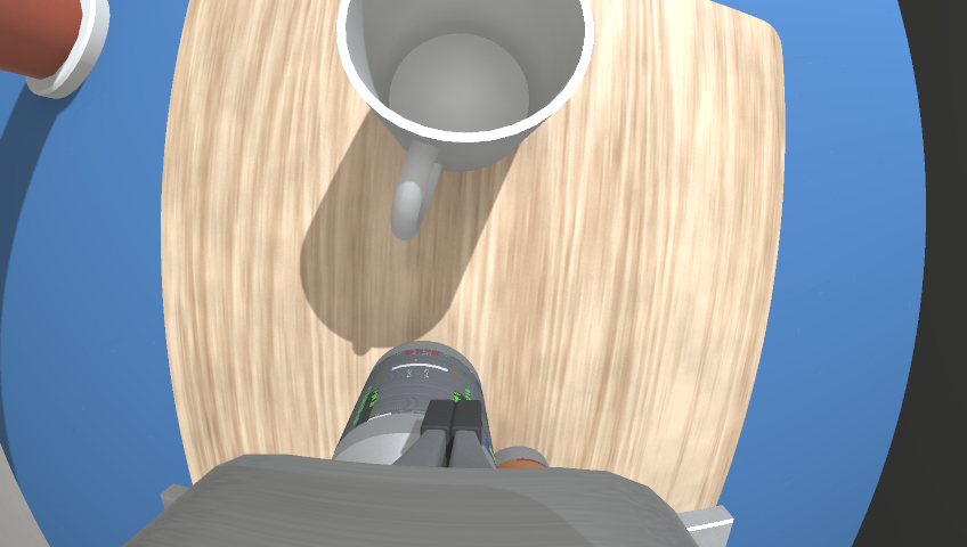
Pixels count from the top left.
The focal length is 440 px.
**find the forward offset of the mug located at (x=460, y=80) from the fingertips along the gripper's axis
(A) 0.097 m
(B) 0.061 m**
(A)

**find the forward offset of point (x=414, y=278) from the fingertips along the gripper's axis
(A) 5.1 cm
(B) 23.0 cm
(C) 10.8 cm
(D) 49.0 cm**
(C)

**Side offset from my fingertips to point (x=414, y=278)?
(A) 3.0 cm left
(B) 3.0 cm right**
(A)

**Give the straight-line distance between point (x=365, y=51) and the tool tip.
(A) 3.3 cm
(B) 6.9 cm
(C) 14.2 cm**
(C)

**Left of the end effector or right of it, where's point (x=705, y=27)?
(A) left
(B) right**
(B)

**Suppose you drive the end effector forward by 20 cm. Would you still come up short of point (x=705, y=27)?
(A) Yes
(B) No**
(B)

